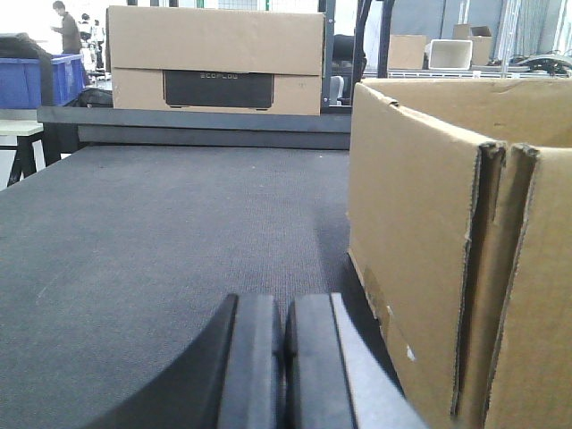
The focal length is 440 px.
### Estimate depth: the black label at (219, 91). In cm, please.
100.5 centimeters.

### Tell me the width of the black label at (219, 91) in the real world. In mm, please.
77 millimeters.

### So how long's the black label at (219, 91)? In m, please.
0.247 meters.

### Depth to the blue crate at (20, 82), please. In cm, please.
149.6 centimeters.

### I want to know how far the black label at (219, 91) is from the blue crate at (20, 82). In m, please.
0.893 meters.

